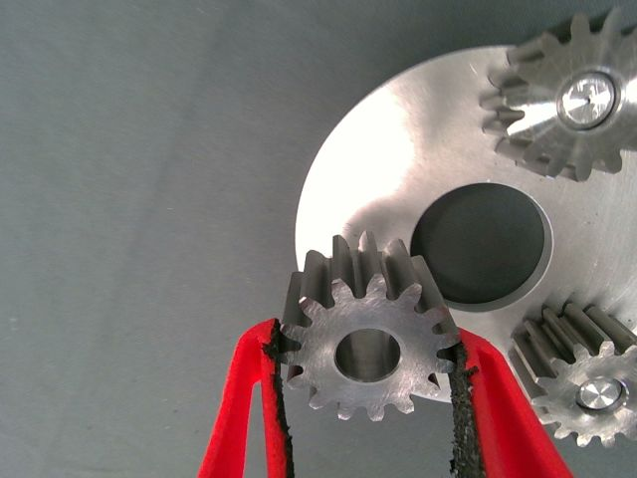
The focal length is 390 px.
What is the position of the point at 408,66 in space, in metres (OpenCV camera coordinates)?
(0.028, -0.060, 0.131)

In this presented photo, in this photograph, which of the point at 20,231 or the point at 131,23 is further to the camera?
the point at 20,231

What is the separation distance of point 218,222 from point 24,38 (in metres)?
0.099

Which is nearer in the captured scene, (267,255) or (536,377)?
(536,377)

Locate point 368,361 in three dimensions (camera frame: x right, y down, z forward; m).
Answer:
(0.011, 0.029, 0.095)

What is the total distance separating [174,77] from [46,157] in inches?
2.62

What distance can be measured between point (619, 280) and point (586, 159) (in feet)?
0.195

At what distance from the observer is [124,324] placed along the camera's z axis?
0.177m

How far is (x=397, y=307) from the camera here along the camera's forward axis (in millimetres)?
83

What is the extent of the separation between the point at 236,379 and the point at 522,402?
5.5 centimetres

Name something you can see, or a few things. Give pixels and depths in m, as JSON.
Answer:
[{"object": "brushed metal disc", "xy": [398, 149], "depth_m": 0.132}]

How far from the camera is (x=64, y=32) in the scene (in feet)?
0.464

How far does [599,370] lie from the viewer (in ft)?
0.393

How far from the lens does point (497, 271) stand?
147 millimetres

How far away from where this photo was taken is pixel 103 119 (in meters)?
0.149

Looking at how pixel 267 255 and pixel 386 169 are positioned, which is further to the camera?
pixel 267 255

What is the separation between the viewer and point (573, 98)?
0.098 m

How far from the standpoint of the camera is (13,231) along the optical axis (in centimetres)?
17.0
